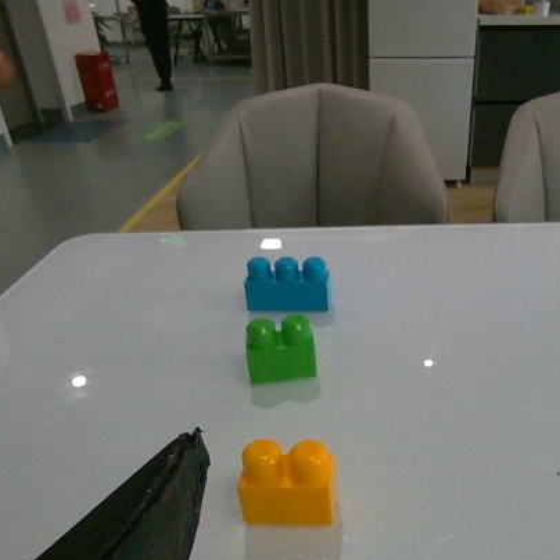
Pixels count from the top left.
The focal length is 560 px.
Operator: The gripper needs to line up with the yellow block; what side-to-side move does that take? Tell me briefly.
Robot: About 2.3 inches left.
Operator: Tell me the along-axis distance from the gripper's tips to the yellow block. Tell me briefly.
Robot: 7.2 inches.
Operator: What is the vertical displacement of the yellow block from the gripper axis in the gripper frame? Tell me briefly.
Robot: 8.4 inches down relative to the gripper axis.
